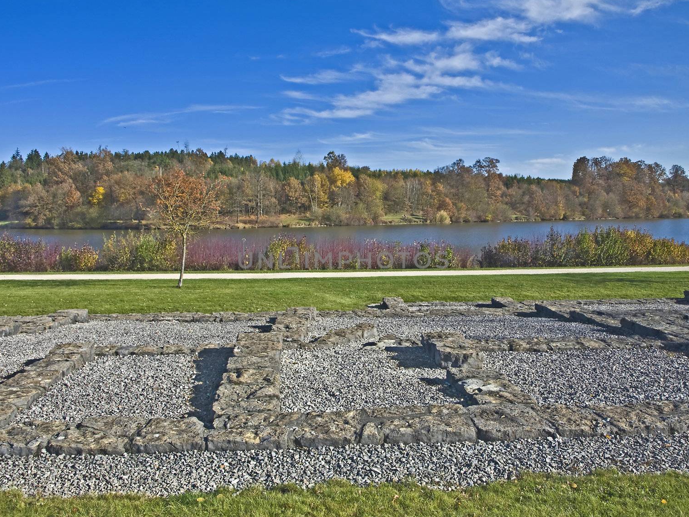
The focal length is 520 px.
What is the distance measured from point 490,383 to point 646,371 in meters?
2.16

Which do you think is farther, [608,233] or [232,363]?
[608,233]

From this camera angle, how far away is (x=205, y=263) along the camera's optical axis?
63.0 ft

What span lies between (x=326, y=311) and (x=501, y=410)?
619 cm

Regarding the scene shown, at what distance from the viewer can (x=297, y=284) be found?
14057mm

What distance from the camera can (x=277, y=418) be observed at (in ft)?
14.1

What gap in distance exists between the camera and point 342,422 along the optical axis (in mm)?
4224

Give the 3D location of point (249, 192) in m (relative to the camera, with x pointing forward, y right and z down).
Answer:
(56.37, -10.42, -7.20)

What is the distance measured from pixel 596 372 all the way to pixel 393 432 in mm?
3175

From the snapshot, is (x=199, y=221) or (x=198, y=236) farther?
(x=198, y=236)

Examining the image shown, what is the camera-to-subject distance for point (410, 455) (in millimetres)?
3874

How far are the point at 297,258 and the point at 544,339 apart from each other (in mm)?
13136

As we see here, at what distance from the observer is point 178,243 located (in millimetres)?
19933

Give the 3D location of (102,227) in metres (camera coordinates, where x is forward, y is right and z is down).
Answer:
(48.53, -22.86, -2.89)

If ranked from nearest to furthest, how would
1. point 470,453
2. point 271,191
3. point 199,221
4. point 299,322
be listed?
1. point 470,453
2. point 299,322
3. point 199,221
4. point 271,191

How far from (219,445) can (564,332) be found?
20.3 feet

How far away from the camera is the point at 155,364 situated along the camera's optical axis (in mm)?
6415

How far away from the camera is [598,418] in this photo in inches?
169

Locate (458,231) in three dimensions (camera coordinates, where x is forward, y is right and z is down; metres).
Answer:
(39.14, 8.67, -2.08)

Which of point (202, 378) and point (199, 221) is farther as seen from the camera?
point (199, 221)

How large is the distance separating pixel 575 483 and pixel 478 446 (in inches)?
28.1

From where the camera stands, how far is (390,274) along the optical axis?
53.7ft

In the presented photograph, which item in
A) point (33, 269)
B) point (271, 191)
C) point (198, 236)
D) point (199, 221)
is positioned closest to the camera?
point (199, 221)
